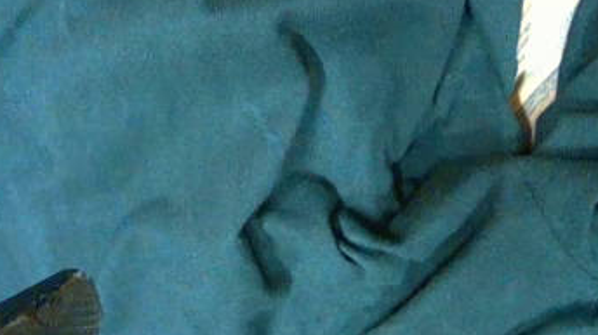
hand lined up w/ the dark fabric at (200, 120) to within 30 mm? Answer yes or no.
no
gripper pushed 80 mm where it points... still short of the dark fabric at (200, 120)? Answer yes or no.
yes
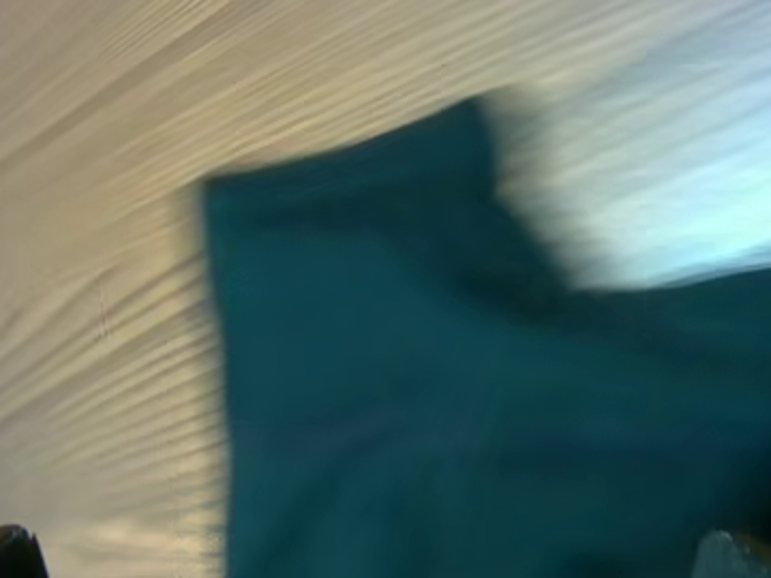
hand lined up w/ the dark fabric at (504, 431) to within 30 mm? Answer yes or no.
no
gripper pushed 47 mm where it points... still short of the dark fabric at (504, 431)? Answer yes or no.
yes
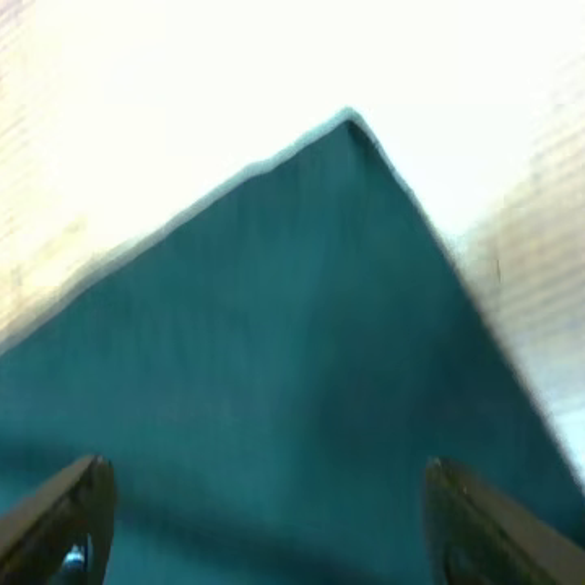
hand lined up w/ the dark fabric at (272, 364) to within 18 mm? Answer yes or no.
no
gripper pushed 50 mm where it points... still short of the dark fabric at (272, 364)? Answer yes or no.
yes
